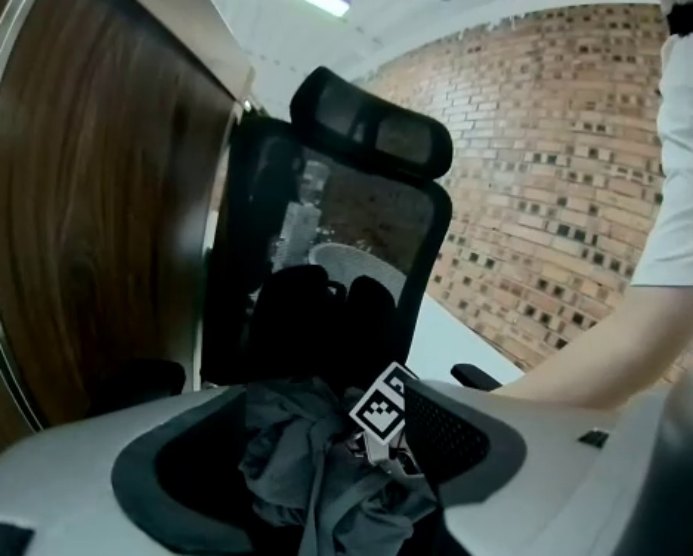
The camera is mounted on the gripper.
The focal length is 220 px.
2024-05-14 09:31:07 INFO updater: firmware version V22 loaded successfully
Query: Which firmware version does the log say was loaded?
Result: Version V22
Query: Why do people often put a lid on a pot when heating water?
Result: A lid traps heat and steam, so the water boils faster.
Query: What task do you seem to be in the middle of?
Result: Handling dark grey cloth near a chair
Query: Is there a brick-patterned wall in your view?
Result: Yes, a tan brick-patterned wall is on the right side.
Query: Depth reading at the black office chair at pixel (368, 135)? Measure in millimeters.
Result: About 436 millimeters.
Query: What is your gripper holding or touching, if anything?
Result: It seems to be holding or touching a crumpled piece of dark grey fabric between its jaws.
